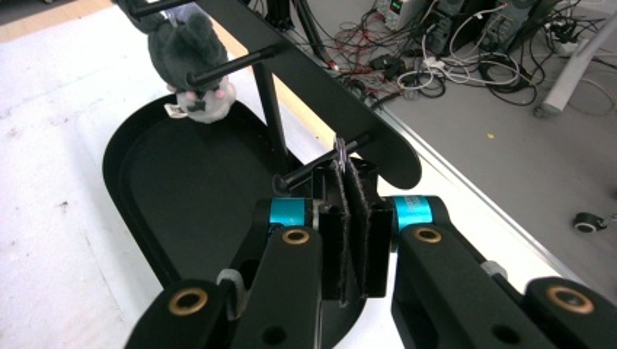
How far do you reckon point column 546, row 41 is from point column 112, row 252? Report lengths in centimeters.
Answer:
It's about 189.0 cm.
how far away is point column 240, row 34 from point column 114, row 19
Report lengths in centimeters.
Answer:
Looks like 42.0 cm.
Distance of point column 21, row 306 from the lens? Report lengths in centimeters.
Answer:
The camera is 26.0 cm from point column 21, row 306.
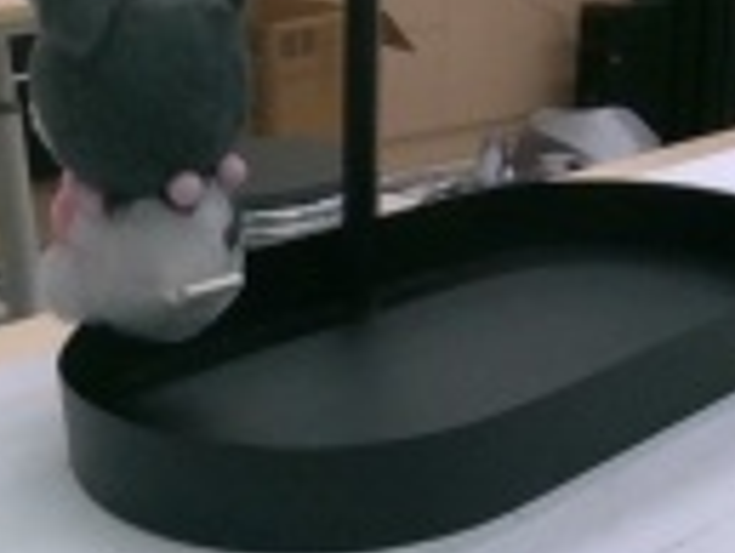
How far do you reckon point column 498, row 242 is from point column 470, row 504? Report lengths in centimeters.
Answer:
It's about 22.3 cm.
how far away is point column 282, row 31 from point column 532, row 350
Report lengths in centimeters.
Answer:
Looks like 186.4 cm.
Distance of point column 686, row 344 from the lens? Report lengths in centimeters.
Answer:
The camera is 36.1 cm from point column 686, row 344.
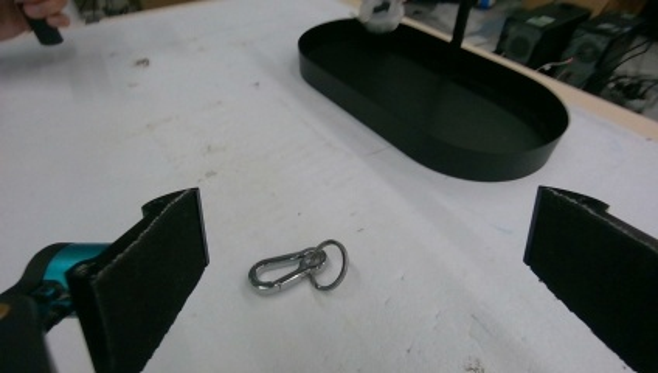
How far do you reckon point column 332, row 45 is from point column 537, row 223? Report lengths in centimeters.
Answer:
It's about 40.5 cm.
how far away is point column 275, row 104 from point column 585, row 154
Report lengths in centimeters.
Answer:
Looks like 28.7 cm.
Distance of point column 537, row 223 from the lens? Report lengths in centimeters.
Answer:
The camera is 8.3 cm from point column 537, row 223.
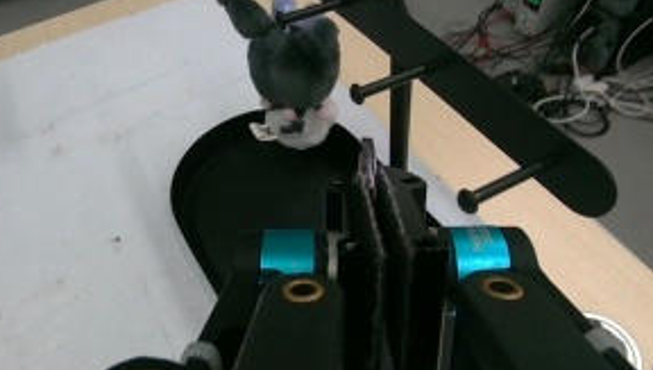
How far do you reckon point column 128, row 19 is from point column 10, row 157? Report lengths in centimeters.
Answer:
It's about 22.0 cm.
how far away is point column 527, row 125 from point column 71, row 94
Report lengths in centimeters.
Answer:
Looks like 46.0 cm.
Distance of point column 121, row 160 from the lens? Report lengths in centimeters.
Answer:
The camera is 43.6 cm from point column 121, row 160.
